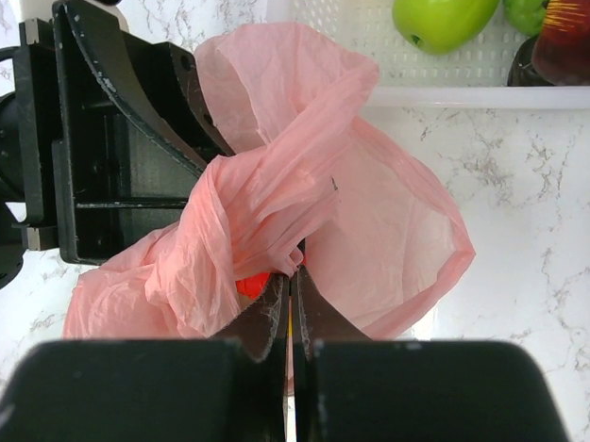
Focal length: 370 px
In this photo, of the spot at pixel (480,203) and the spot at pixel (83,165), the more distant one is the spot at pixel (480,203).
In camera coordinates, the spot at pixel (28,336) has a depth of 0.44 meters.
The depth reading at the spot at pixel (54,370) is 0.03 meters.
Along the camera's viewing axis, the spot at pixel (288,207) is 0.14 meters out.
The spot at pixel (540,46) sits 0.23 meters from the camera.
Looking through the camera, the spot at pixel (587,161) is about 0.31 meters away.
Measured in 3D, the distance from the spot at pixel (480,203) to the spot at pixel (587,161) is 0.09 meters.
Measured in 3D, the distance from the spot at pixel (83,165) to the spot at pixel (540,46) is 0.27 meters.
